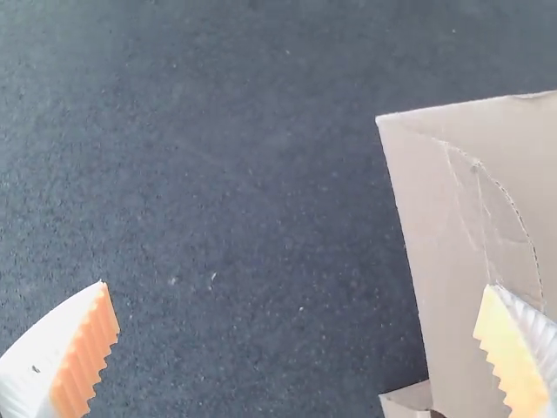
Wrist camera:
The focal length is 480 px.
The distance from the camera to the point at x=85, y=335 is 10.4 cm.
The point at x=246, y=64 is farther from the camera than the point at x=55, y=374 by 24.9 cm.
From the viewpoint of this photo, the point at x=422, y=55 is 34.6 cm away.
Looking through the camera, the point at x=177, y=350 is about 27.0 cm away.
